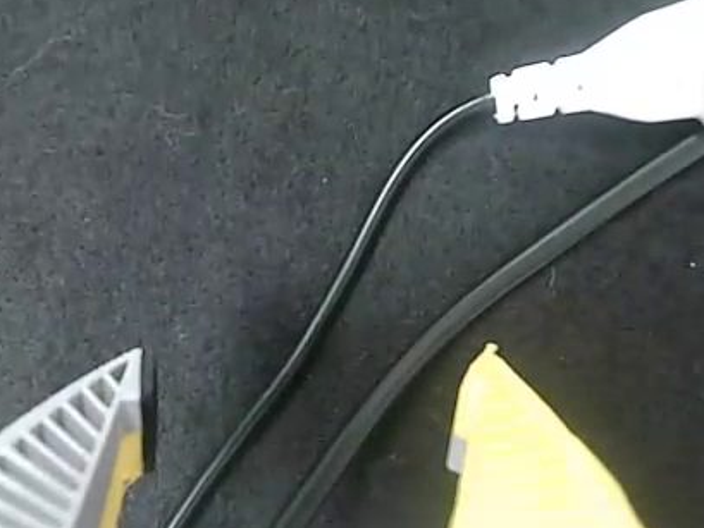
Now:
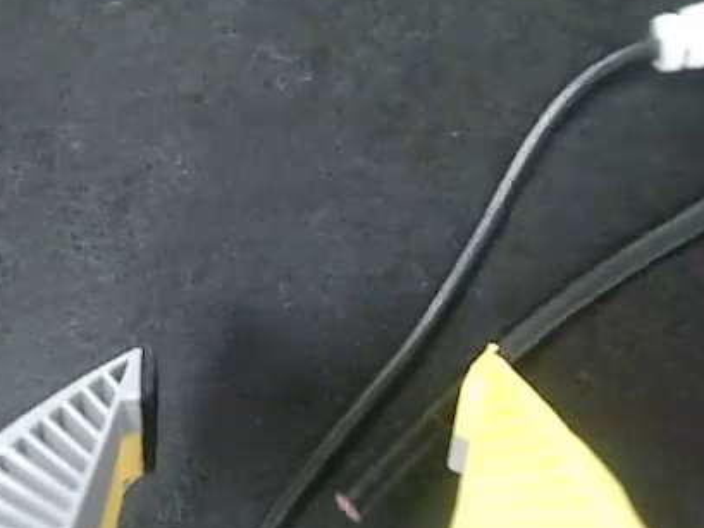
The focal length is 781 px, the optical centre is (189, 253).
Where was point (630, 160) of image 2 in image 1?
[478, 200]
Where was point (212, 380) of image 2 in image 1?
hidden
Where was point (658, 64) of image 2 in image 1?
[496, 116]
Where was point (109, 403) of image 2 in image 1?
on the gripper
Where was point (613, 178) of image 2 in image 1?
[463, 215]
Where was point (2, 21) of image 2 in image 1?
out of view
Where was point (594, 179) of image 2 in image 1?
[447, 217]
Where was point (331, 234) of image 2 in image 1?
[221, 272]
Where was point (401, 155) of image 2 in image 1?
[280, 200]
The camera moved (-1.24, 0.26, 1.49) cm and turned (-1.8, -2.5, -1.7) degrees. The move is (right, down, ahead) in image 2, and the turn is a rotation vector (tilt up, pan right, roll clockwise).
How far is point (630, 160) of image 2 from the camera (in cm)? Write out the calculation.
Match in image 1: (478, 200)
Lens distortion: small
Corrected for the turn = (478, 200) rotated by (1.8, 2.5, 1.7) degrees = (520, 183)
Shift in x = 520 - 630 = -110 px
Pixels from centre = 520 - 189 = 331 px
Depth = (focal length × move right - pixels from centre × move ahead) / shift = (781 × (-1.24) - 331 × 1.49) / (-110) = (-968.44 - 493.19) / (-110) = -1461.63 / (-110) = 13.3 cm
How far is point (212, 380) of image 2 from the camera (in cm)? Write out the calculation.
Match in image 1: hidden, so can't triangulate
Depth ≈ 14.2 cm
